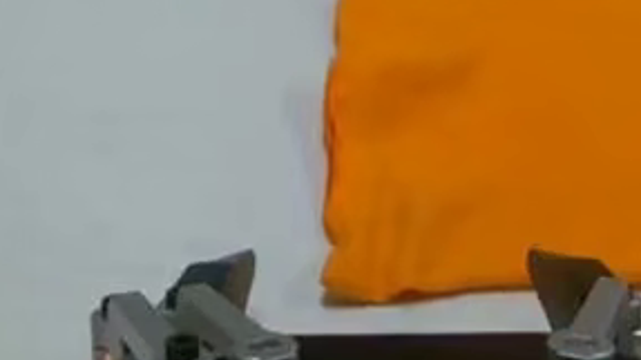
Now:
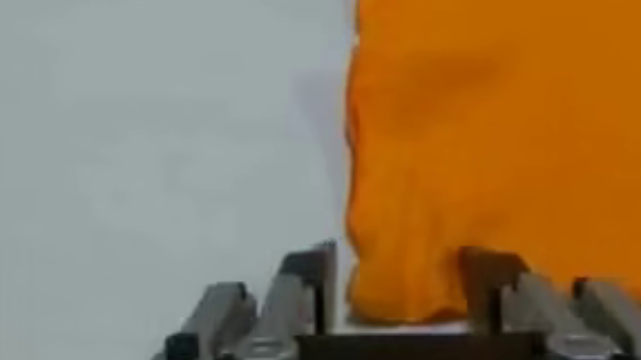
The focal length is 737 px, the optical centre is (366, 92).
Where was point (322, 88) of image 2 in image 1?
[304, 97]
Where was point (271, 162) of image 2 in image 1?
[257, 164]
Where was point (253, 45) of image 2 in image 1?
[240, 58]
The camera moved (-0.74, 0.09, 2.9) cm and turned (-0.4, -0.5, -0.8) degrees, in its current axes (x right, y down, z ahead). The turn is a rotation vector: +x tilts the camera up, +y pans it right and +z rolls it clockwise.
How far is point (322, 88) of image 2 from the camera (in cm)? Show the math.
In image 1: (304, 97)
Lens distortion: small
With the camera's turn undone = (304, 97) rotated by (0.4, 0.5, 0.8) degrees = (310, 91)
Parallax in x = 310 - 322 = -12 px
Pixels from centre = 310 - 366 = -56 px
Depth = (focal length * move right - pixels from centre * move ahead) / parallax = (737 * (-0.74) - (-56) * 2.9) / (-12) = (-545.38 - (-162.4)) / (-12) = -382.98 / (-12) = 31.9 cm
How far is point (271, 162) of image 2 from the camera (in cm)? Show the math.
In image 1: (257, 164)
Lens distortion: small
With the camera's turn undone = (257, 164) rotated by (0.4, 0.5, 0.8) degrees = (263, 157)
Parallax in x = 263 - 271 = -8 px, too small to triangulate
Depth by eye ≈ 27.2 cm
